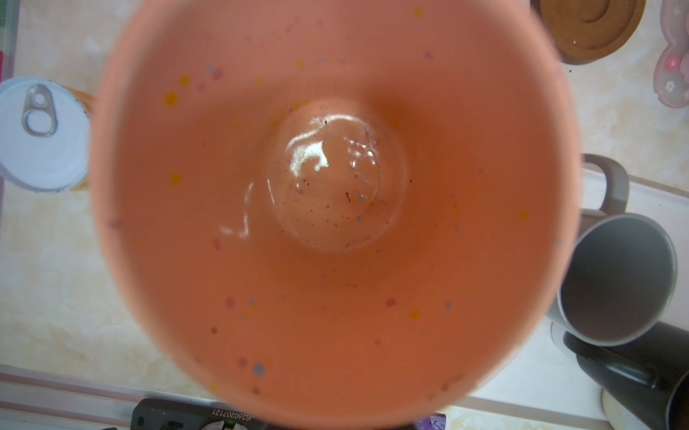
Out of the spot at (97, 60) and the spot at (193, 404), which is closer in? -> spot at (97, 60)
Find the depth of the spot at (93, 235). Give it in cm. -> 24
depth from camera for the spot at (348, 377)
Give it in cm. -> 6
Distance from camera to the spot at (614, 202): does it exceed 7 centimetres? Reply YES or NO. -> YES
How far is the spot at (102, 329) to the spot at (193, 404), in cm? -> 12
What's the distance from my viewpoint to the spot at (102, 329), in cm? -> 25
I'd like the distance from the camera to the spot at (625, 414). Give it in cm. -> 27
